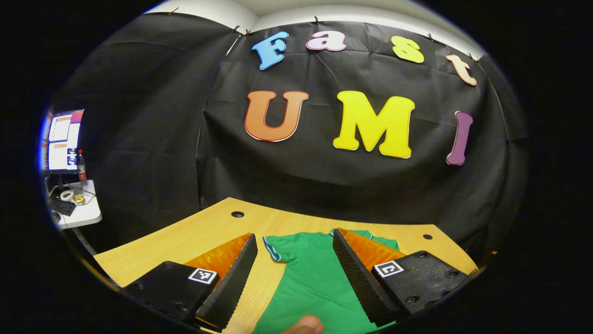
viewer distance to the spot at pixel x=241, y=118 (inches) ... 27
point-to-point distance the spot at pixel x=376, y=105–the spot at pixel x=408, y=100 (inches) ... 7
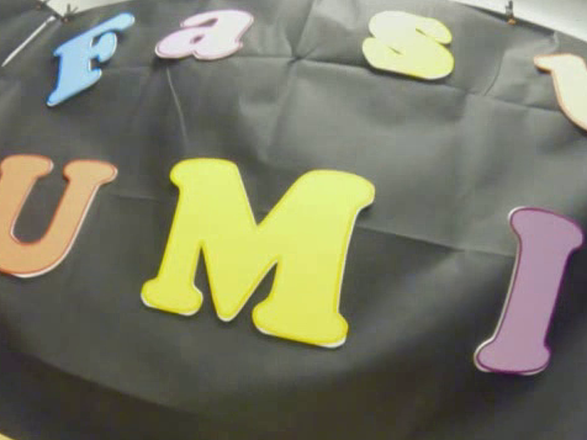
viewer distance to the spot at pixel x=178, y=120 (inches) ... 30
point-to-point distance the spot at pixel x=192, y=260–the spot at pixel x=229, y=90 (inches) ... 16
